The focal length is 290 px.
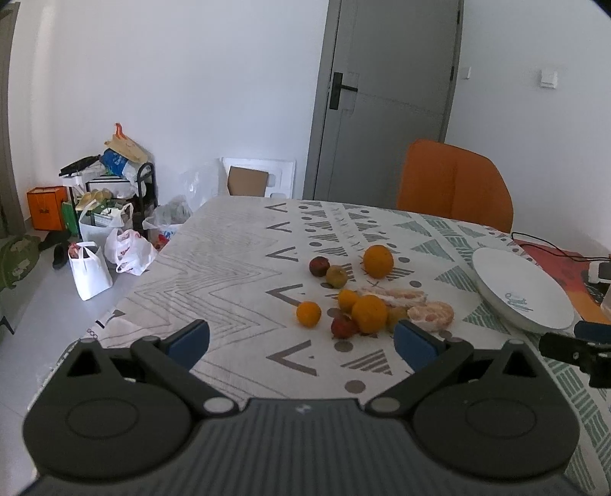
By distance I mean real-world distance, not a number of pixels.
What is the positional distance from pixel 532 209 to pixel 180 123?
1.971 meters

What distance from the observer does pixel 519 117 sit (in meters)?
0.938

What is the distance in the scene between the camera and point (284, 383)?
0.220m

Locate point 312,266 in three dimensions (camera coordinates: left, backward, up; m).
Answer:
(-0.012, -0.354, -0.014)

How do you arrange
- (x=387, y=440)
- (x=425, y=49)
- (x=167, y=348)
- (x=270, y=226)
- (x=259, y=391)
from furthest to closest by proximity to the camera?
(x=425, y=49) > (x=270, y=226) > (x=259, y=391) > (x=167, y=348) > (x=387, y=440)

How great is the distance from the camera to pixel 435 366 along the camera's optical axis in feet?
0.244

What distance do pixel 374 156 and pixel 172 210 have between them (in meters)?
1.301

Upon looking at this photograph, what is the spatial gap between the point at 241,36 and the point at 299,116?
0.638m

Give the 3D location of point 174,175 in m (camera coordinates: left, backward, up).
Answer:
(0.849, -1.691, 0.528)

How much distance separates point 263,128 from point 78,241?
1.492 meters

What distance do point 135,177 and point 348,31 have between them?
1.544 m

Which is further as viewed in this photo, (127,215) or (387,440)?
(127,215)

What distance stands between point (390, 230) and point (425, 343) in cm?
42.3

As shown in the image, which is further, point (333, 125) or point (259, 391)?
point (333, 125)

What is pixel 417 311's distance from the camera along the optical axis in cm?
29.3

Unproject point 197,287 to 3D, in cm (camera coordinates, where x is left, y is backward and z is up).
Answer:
(12.0, -30.7, -3.7)

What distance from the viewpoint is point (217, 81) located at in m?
1.416

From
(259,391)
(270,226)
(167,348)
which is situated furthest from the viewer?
(270,226)

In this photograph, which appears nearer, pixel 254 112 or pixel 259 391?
pixel 259 391

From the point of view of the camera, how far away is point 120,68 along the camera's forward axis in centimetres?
126.5

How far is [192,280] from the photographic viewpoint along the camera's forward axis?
31.7 centimetres

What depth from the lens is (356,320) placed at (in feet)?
0.899

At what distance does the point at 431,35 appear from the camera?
49.93 inches
